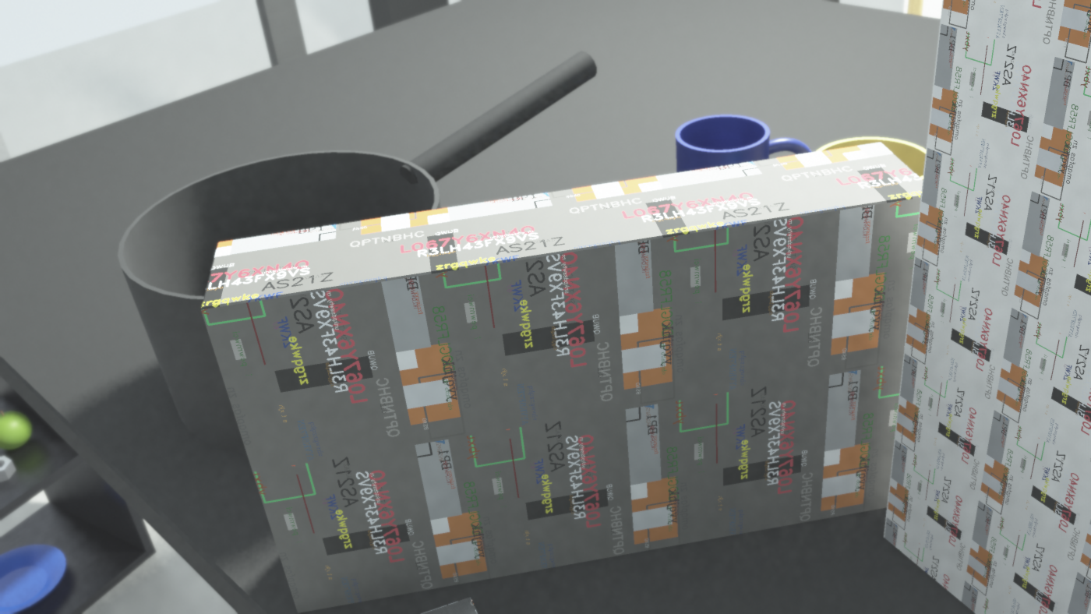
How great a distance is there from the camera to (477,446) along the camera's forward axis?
0.49 metres

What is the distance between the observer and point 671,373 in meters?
0.48

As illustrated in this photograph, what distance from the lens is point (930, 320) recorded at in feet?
1.47

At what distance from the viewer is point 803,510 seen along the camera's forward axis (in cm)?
54.1

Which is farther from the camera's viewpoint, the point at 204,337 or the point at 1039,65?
the point at 204,337

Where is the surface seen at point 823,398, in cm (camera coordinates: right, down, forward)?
(13.5, 4.4, 50.3)

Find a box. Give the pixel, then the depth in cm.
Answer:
(570, 370), 47.2 cm

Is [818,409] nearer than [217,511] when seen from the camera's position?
Yes

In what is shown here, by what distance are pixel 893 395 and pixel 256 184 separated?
18.10 inches

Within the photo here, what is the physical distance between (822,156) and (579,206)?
0.12m

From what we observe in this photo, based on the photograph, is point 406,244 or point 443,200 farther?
point 443,200

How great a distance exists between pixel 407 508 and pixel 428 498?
0.037 ft

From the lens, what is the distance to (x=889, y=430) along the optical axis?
0.52 m

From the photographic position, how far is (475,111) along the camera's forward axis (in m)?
1.09

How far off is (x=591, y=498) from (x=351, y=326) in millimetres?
154

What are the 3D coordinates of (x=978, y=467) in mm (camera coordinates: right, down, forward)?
(188, 70, 451)

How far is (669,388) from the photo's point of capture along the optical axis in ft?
1.59

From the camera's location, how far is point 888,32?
46.43 inches
